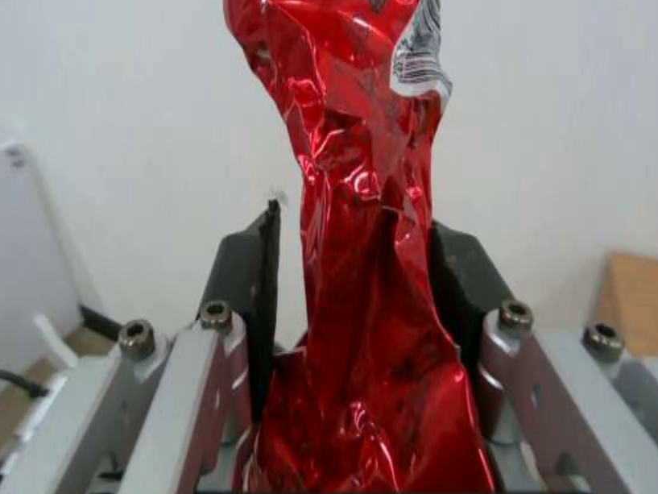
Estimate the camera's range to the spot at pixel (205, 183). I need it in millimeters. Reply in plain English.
In this image, the depth of the spot at pixel (205, 183) is roughly 670 mm.
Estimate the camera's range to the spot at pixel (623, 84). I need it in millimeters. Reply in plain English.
In this image, the depth of the spot at pixel (623, 84) is roughly 371 mm.
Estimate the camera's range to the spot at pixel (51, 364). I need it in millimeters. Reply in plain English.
In this image, the depth of the spot at pixel (51, 364) is roughly 991 mm.
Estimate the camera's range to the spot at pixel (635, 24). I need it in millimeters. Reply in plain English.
In this image, the depth of the spot at pixel (635, 24) is roughly 352 mm.
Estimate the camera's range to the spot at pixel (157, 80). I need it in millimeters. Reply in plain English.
In this image, the depth of the spot at pixel (157, 80) is roughly 626 mm.
